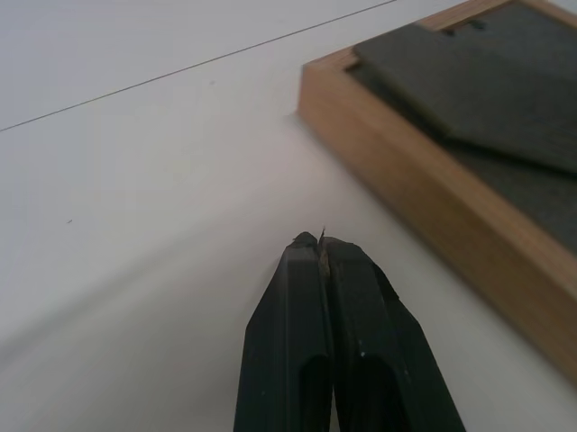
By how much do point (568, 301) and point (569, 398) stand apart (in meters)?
0.030

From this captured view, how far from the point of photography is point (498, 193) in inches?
3.45

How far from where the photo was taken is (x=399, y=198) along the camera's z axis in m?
0.107

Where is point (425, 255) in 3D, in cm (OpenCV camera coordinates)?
(4.0, 1.1, 10.5)

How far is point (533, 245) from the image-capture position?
81 mm

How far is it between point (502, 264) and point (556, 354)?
1.03 inches

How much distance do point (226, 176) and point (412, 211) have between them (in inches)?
2.30

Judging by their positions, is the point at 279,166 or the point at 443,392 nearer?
the point at 443,392

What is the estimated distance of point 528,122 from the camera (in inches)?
3.91

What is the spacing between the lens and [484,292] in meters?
0.096

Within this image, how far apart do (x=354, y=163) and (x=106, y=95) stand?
0.096 metres

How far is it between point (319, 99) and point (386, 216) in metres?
0.045

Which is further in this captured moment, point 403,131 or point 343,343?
point 403,131

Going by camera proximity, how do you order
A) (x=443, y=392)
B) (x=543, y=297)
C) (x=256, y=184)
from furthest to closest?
1. (x=256, y=184)
2. (x=543, y=297)
3. (x=443, y=392)

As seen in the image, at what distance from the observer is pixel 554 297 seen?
0.259ft

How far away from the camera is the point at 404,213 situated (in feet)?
0.353

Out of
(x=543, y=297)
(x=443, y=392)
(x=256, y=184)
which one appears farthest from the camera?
(x=256, y=184)

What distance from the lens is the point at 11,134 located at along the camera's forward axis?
119mm

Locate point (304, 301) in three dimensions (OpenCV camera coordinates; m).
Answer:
(0.003, 0.015, 0.065)

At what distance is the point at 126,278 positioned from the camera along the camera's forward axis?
0.308ft

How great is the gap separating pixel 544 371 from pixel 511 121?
0.067 metres

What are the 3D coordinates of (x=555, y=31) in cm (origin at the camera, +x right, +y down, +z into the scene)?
(10.9, -7.6, 14.3)

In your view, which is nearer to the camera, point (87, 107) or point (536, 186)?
point (536, 186)
